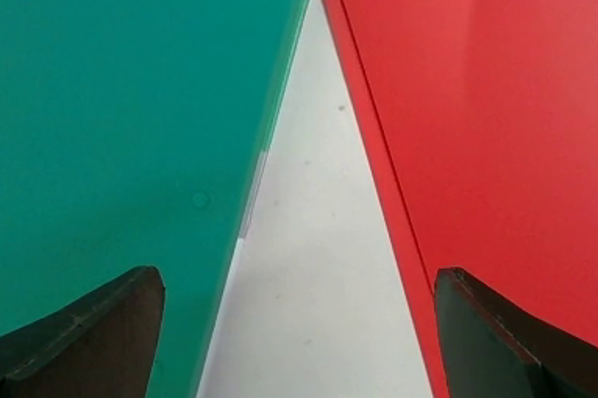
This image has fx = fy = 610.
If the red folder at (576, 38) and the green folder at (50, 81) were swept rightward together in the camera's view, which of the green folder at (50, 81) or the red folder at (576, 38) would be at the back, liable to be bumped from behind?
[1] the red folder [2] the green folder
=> 2
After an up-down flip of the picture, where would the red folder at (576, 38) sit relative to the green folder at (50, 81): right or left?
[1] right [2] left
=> 1
